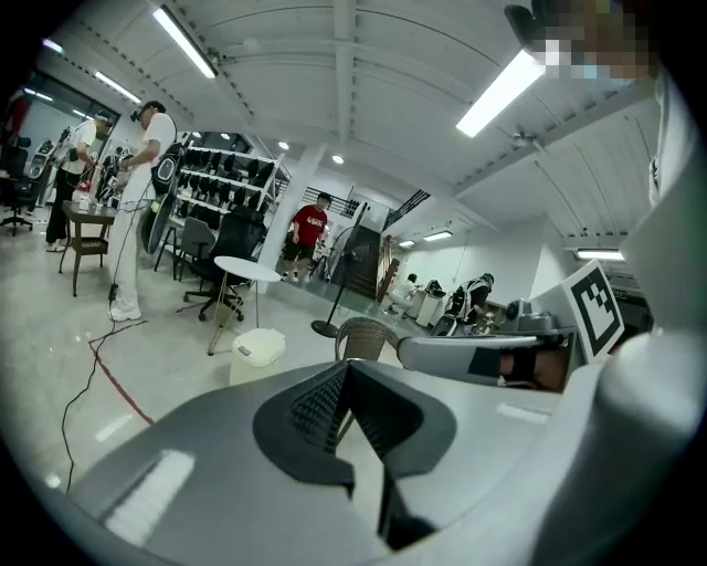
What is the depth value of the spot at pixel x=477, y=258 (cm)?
294.7 centimeters.
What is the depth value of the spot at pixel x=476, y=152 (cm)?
144.9 centimeters.
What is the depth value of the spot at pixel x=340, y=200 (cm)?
800.8 centimeters.
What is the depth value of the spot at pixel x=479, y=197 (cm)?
213.6 centimeters.
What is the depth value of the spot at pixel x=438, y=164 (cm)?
204.0 centimeters.
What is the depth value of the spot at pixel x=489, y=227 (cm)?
278.8 centimeters.
